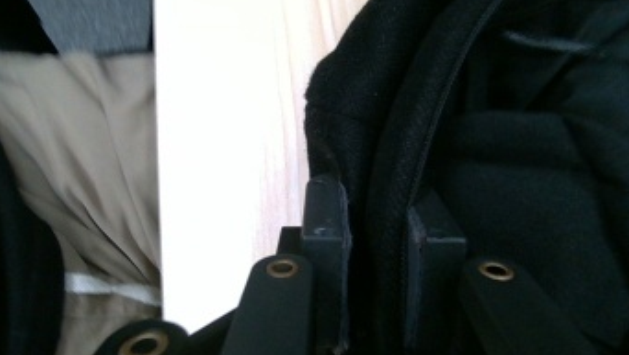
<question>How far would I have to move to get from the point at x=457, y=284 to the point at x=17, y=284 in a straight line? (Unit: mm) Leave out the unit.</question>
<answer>253</answer>
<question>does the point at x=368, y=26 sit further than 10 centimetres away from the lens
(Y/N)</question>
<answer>N</answer>
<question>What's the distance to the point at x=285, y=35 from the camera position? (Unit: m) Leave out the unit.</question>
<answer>0.188</answer>
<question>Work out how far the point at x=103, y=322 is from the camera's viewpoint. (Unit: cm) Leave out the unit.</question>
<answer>25.6</answer>
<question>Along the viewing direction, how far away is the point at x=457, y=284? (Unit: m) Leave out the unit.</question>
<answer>0.071</answer>
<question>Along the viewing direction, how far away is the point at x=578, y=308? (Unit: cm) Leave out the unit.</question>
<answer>13.0</answer>
